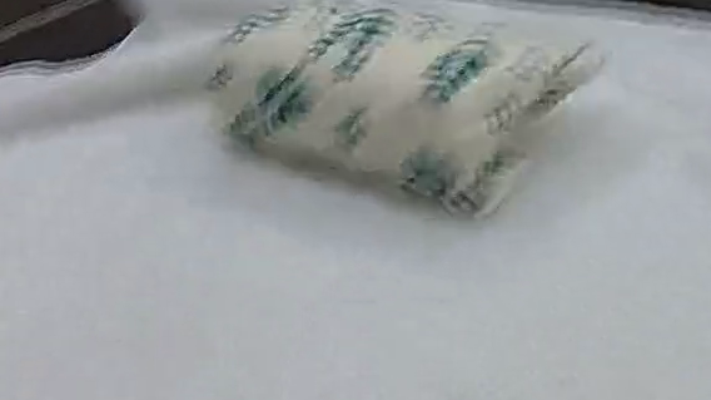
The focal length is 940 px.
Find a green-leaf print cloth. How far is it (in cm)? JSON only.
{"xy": [419, 103], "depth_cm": 39.4}
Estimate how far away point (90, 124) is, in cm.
49.8
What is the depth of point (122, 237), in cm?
40.5
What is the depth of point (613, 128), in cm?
48.2
